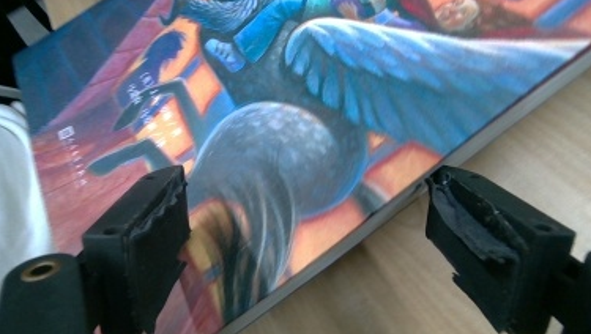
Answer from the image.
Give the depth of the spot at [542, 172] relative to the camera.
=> 14.0cm
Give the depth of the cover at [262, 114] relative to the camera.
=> 11.5cm
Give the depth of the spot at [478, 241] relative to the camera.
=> 7.5cm
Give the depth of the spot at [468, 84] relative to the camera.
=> 9.8cm
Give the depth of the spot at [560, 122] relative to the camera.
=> 14.7cm
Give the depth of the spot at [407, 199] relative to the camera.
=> 8.9cm
